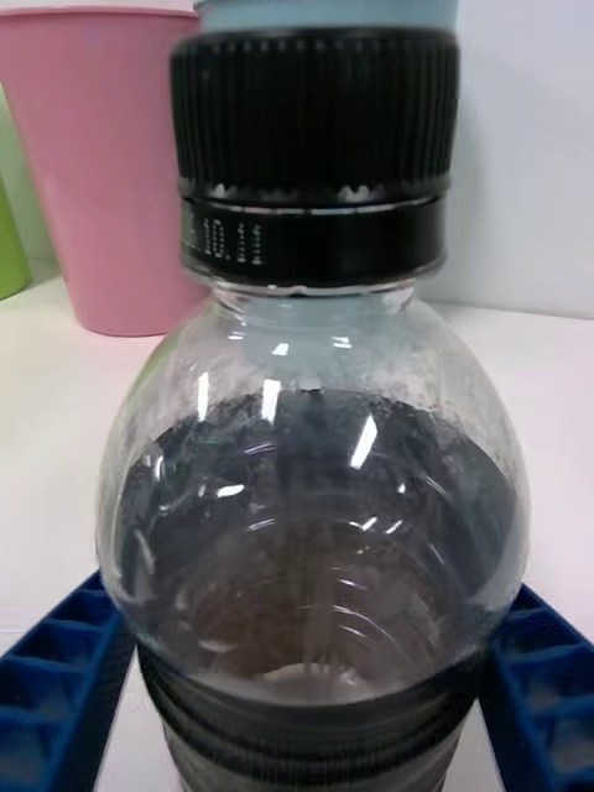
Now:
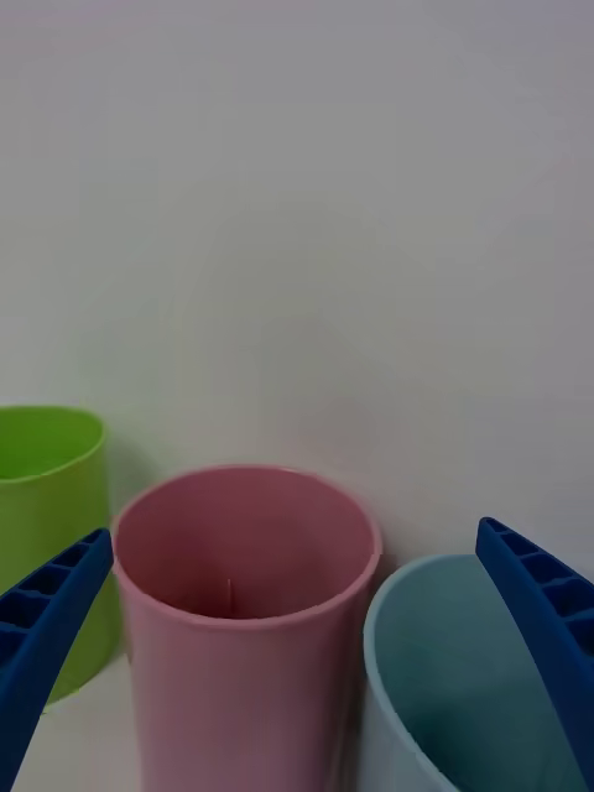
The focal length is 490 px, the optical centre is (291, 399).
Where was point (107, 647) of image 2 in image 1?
[20, 275]
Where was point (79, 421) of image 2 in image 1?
out of view
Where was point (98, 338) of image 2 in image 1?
out of view
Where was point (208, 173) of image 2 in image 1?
out of view
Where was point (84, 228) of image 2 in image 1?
out of view
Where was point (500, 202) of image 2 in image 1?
out of view
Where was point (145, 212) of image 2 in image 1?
out of view
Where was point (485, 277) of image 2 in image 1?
out of view
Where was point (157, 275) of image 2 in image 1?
out of view
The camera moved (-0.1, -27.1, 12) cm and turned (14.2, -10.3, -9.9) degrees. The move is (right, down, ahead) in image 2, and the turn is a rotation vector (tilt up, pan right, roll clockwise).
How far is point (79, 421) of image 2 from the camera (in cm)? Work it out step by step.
In image 1: out of view, so can't triangulate
Depth ≈ 47.8 cm
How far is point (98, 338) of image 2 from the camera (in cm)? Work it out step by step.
In image 1: out of view, so can't triangulate
Depth ≈ 47.7 cm
